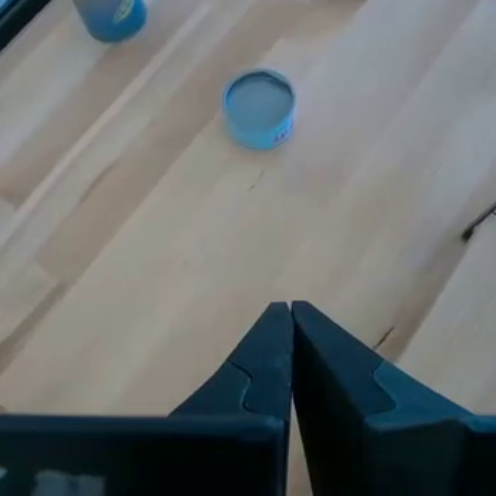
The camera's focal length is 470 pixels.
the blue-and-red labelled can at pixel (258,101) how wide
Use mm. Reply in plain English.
The physical width of the blue-and-red labelled can at pixel (258,101) comes out to 64 mm.
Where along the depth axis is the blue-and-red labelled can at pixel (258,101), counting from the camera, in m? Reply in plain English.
The range from the camera to the blue-and-red labelled can at pixel (258,101) is 0.419 m.
